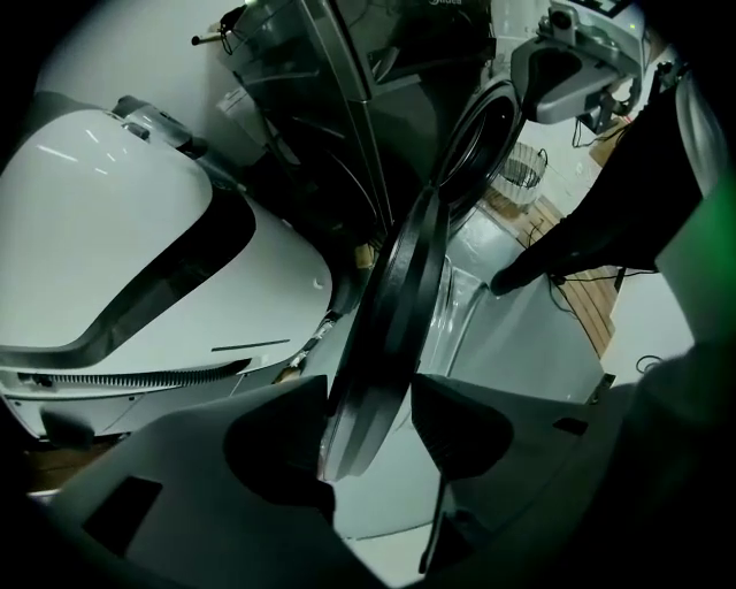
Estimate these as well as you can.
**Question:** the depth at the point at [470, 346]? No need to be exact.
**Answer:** About 72 cm

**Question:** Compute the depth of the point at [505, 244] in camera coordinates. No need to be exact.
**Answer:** About 74 cm

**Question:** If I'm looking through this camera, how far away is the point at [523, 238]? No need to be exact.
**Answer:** About 72 cm

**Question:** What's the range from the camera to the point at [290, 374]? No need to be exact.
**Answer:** About 78 cm

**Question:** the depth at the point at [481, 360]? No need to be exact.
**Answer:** About 70 cm

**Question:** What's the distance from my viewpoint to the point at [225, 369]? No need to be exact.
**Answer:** About 34 cm

